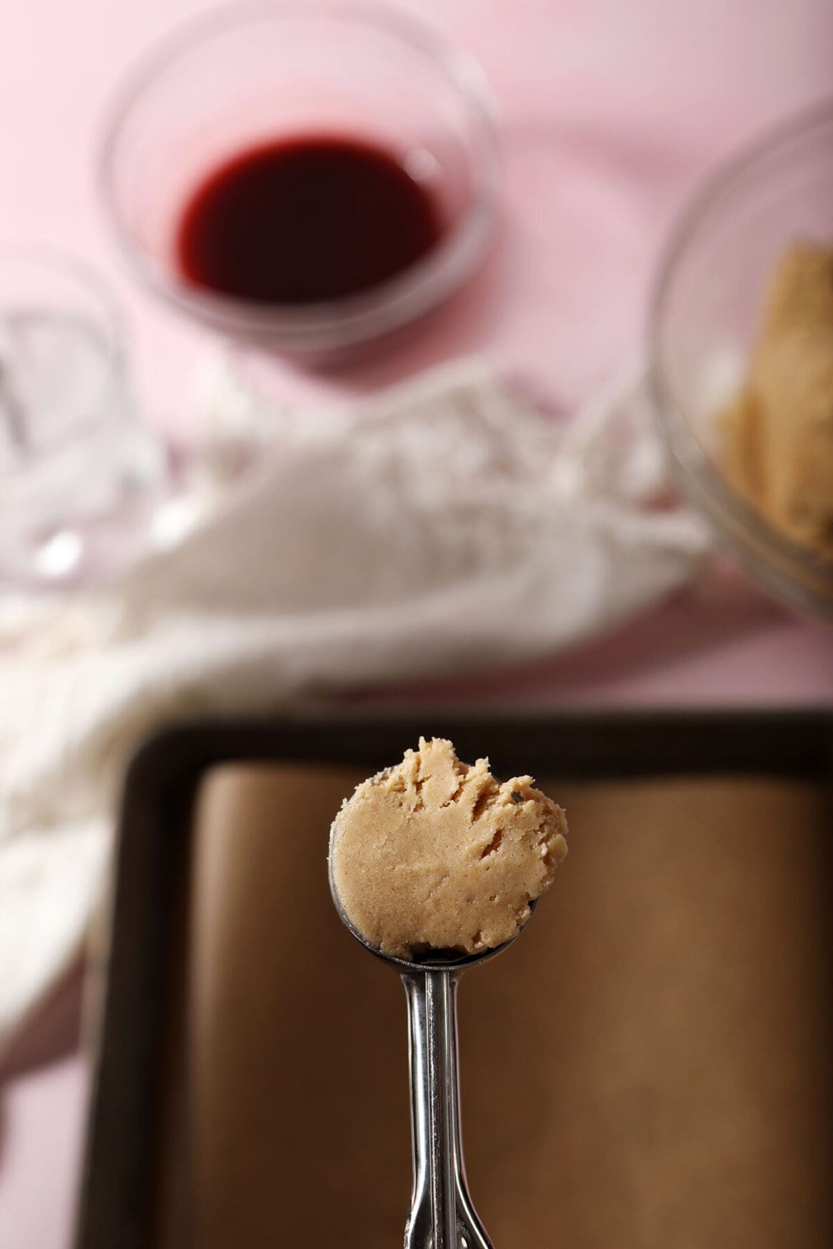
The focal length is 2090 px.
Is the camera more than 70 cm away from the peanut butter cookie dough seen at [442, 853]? No.
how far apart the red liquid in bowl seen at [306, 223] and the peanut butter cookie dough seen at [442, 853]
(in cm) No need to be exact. About 30 cm.
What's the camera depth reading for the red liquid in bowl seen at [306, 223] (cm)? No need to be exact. About 61 cm.
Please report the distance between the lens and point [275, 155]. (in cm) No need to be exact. About 62 cm.
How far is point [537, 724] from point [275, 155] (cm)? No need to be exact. About 21 cm.
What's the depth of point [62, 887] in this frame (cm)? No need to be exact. About 54 cm.
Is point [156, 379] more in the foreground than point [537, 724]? No.
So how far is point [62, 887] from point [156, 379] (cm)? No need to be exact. About 17 cm.
